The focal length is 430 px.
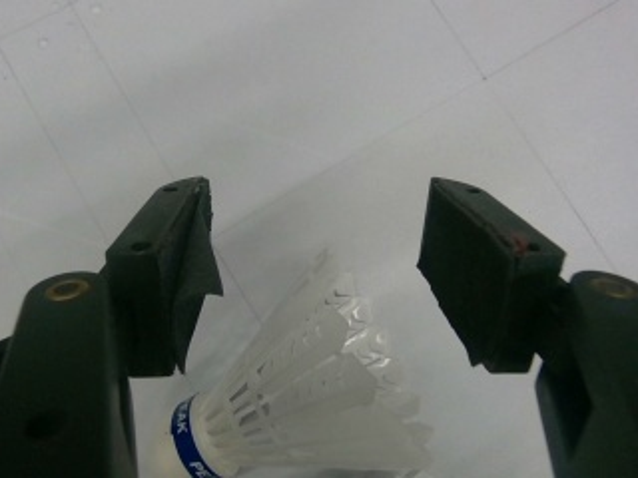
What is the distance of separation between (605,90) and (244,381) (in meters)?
0.17

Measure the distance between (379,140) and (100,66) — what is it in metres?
0.11

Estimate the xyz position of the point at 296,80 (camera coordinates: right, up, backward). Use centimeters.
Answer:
(-0.9, 5.9, -16.0)

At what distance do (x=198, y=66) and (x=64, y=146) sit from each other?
56 mm

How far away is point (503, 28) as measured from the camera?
0.17 metres

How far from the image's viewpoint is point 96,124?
14.9cm

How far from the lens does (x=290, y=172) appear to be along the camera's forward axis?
15.5 cm

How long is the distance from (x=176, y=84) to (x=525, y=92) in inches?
5.22

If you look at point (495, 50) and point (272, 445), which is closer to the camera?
point (272, 445)

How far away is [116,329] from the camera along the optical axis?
2.85 inches

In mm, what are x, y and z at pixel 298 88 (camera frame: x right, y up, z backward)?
(-8, 56, -160)

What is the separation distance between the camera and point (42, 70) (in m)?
0.15

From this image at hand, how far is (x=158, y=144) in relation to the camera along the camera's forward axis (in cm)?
15.1

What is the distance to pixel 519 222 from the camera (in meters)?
0.09

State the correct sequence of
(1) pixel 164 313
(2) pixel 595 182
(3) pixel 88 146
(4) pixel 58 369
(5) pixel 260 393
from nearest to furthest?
(4) pixel 58 369 < (1) pixel 164 313 < (5) pixel 260 393 < (3) pixel 88 146 < (2) pixel 595 182

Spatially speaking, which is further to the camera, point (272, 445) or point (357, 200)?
point (357, 200)

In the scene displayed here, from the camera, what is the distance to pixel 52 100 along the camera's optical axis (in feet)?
0.49
